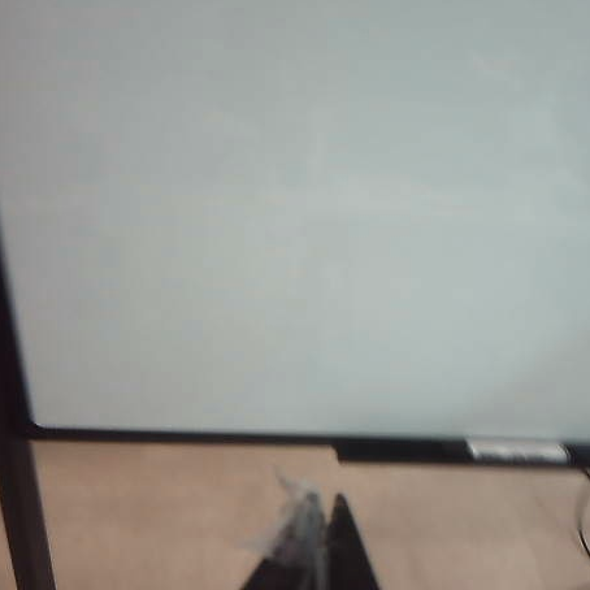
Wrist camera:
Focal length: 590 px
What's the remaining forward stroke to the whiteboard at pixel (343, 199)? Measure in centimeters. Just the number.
40.3
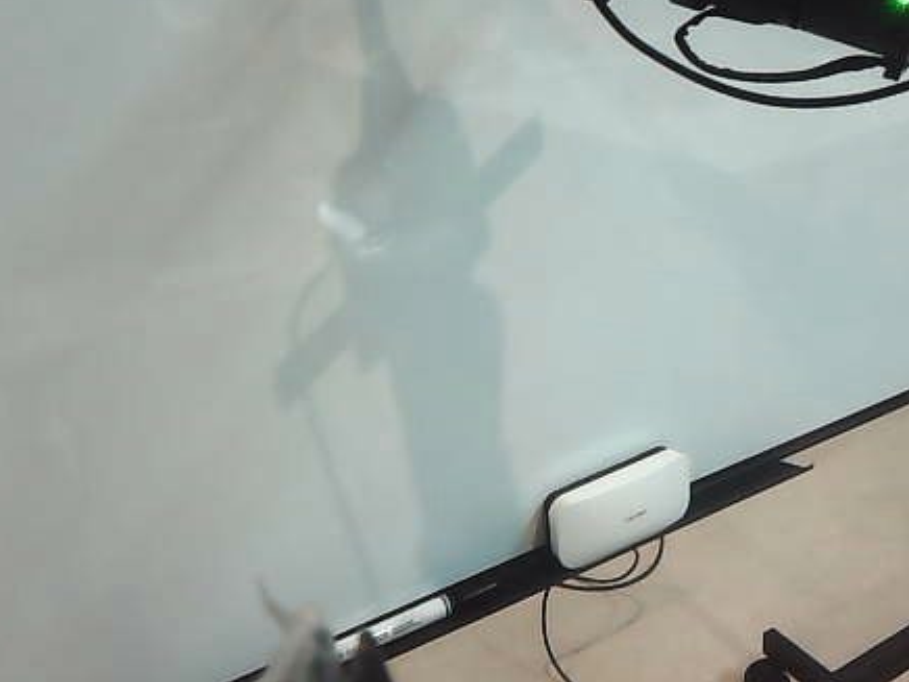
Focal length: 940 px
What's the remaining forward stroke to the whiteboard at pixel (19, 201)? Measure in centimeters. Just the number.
38.0
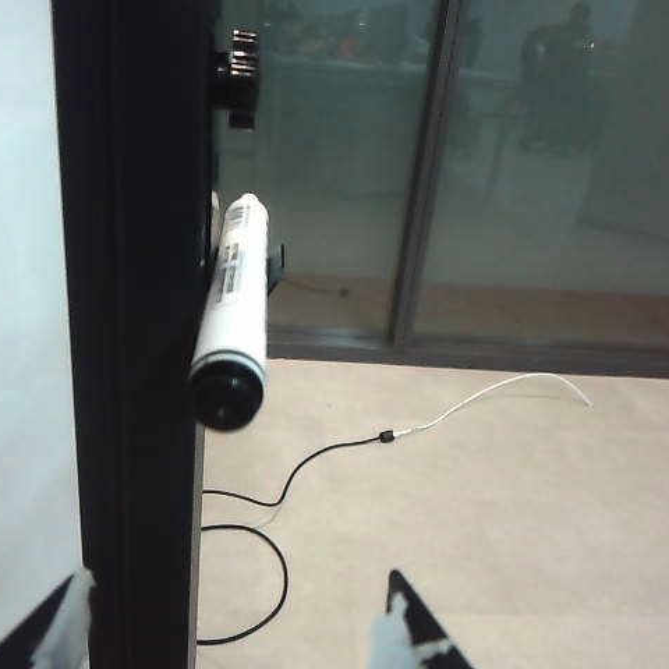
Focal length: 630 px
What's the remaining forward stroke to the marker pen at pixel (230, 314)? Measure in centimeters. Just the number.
5.7
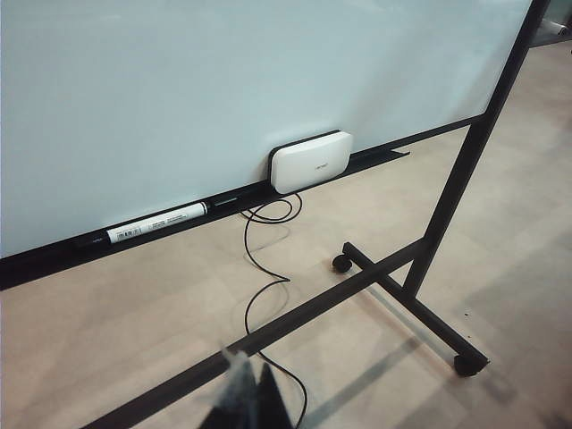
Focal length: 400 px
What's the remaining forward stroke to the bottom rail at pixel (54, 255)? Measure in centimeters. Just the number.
25.2
